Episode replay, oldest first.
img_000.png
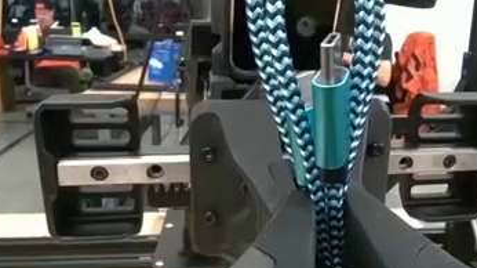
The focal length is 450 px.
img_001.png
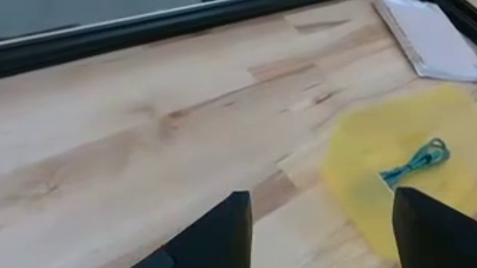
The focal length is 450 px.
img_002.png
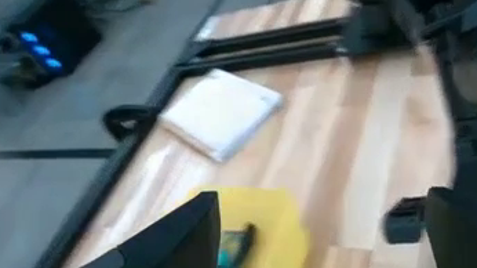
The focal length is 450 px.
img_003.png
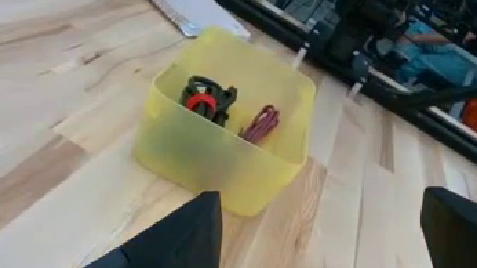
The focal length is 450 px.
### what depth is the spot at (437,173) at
approximately 0.62m

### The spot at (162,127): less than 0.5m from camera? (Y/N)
Y

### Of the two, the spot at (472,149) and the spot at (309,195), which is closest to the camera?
the spot at (309,195)

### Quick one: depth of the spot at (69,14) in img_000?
approximately 4.39m

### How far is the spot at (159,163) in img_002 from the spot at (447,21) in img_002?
approximately 0.49m

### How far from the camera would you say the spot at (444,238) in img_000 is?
approximately 0.63m

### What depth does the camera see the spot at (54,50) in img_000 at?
approximately 3.83m

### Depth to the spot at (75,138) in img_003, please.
approximately 0.35m

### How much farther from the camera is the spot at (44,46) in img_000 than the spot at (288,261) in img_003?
3.51m

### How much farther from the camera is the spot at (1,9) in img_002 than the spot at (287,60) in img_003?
2.81m

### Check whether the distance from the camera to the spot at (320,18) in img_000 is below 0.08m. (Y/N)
N

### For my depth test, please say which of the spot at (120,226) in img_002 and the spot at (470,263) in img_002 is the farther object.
the spot at (120,226) in img_002

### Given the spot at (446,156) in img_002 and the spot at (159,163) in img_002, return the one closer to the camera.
the spot at (446,156) in img_002

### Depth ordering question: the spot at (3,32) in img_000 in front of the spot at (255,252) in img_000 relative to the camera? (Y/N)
N

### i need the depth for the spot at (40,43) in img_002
approximately 3.43m

